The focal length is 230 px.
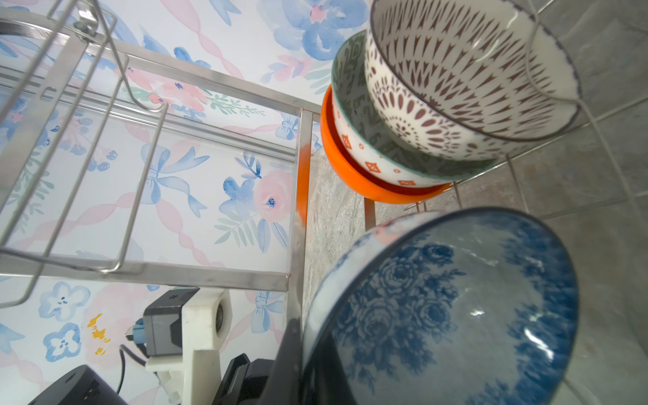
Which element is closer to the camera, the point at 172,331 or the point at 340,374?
the point at 340,374

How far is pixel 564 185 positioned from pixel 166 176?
0.666 meters

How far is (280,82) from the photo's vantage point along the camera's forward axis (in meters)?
0.416

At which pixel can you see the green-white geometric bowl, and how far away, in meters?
(353, 140), 0.123 meters

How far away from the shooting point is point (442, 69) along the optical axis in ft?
0.481

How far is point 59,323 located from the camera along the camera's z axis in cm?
44.5

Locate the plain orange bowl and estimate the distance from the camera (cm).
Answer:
(368,186), 13.7 cm

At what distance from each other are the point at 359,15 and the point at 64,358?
752 millimetres

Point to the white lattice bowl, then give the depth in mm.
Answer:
[456,70], 145 mm

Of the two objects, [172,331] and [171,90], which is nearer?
[172,331]

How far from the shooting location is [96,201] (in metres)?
0.504

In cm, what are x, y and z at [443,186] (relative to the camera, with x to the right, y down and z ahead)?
(7.9, -0.9, 13.1)

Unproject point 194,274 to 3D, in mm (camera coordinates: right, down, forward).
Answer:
(-76, 46, 155)

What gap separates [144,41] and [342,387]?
0.503 metres

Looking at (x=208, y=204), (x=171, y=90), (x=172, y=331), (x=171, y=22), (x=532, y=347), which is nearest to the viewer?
(x=532, y=347)

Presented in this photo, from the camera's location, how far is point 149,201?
54.2 centimetres

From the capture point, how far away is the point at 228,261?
587 mm

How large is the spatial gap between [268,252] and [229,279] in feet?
1.571

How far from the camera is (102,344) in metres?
0.464

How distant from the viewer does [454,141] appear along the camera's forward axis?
0.102 meters
